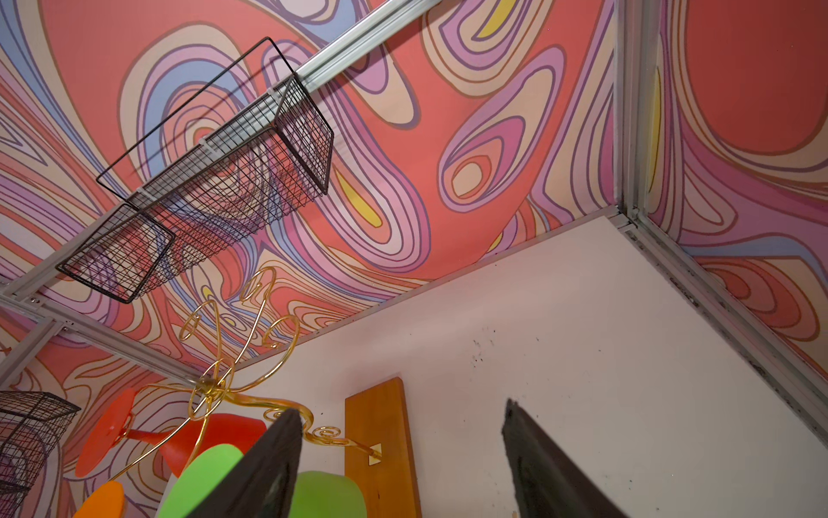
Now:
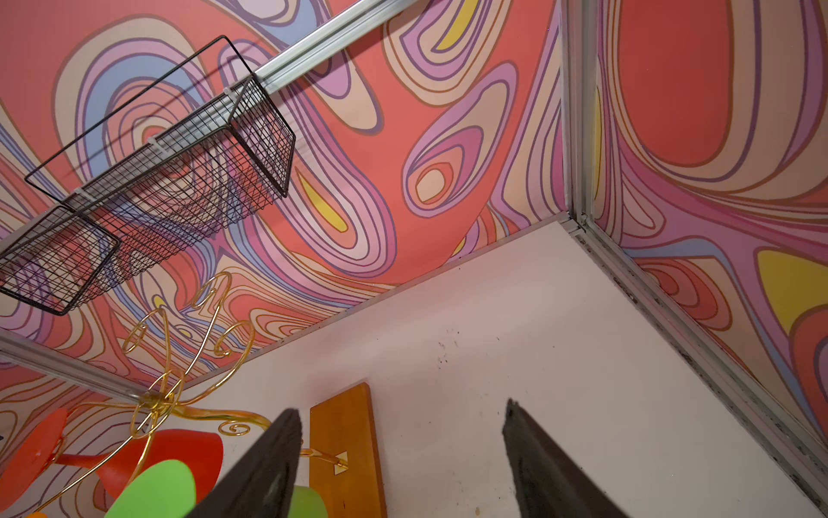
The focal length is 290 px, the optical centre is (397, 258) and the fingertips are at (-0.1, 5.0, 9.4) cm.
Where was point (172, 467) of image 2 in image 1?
[227, 451]
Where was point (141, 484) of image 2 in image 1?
[198, 465]
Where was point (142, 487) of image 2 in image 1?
[198, 467]
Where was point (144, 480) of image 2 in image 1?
[201, 461]
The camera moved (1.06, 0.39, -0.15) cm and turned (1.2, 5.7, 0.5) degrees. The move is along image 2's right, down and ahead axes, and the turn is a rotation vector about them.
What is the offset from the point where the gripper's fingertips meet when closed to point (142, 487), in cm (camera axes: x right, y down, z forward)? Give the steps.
Match in image 1: (198, 467)
Lens distortion: small
Without the rotation = (198, 467) rotated by (-1.2, -5.7, -0.5) degrees = (151, 496)
Parallax in x = 151 − 142 = 9 px, too small to triangulate
Depth ≈ 19.3 cm
Right of the camera ≈ -17.0 cm
Down from the camera ≈ 14.4 cm
Offset = (right, down, depth) − fingertips = (-17.0, 14.4, 19.3) − (-0.1, 5.0, 9.4) = (-16.9, 9.4, 9.9) cm
If I closed now, would that point be between the fingertips? no
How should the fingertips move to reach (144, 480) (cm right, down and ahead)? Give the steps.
Match in image 1: (201, 461)
Lens distortion: small, but non-square pixels can throw off triangulation
Depth ≈ 19.5 cm
Right of the camera ≈ -17.1 cm
Down from the camera ≈ 14.1 cm
Offset = (right, down, depth) − fingertips = (-17.1, 14.1, 19.5) − (-0.1, 5.0, 9.4) = (-17.0, 9.1, 10.1) cm
If I closed now, would that point be between the fingertips? no
